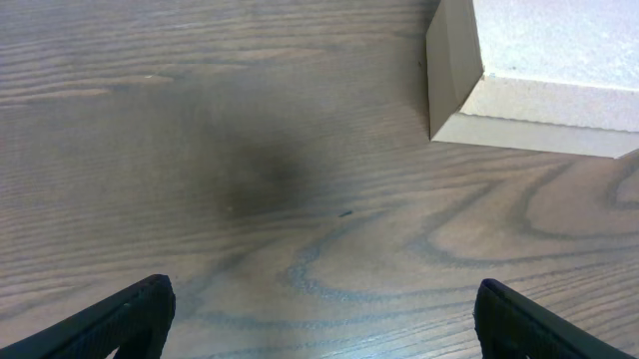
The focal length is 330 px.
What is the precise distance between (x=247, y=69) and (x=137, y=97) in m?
0.11

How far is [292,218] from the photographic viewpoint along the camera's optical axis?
283 millimetres

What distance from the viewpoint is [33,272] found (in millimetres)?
255

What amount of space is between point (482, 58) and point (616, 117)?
126 millimetres

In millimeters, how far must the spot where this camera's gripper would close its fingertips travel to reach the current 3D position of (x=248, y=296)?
184

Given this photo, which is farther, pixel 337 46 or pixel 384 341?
pixel 337 46

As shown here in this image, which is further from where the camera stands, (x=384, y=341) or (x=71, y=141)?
(x=71, y=141)

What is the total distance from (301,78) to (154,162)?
0.16 meters

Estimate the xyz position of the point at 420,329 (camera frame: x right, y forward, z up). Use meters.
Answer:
(0.079, 0.258, -0.120)

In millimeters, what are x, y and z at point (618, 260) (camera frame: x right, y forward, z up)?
(265, 287, -72)

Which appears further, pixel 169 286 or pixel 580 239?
pixel 580 239

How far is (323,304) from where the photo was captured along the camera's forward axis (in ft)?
0.85

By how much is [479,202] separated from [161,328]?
11.09 inches

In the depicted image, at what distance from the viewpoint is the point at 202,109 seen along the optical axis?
1.031 feet

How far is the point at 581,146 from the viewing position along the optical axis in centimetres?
30.2

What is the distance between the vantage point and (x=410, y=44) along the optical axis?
35.7cm

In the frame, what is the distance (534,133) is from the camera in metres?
0.28

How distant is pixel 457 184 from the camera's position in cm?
30.3

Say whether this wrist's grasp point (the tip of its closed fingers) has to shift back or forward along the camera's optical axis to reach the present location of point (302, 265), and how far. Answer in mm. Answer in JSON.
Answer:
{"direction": "forward", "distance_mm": 174}

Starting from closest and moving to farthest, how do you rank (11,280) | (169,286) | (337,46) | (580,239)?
(169,286) < (11,280) < (580,239) < (337,46)

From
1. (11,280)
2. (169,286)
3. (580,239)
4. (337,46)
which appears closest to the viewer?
(169,286)

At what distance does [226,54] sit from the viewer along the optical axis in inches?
13.30

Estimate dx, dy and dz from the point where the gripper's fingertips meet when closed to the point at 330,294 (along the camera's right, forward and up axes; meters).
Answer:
(0.008, 0.168, -0.060)

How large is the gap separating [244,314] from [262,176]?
0.384 feet

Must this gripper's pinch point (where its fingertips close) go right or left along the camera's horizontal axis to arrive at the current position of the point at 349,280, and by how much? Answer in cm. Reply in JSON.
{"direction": "right", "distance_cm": 2.4}

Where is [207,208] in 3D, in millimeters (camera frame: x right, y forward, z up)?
(-100, 281, -25)

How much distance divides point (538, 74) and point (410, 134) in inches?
4.74
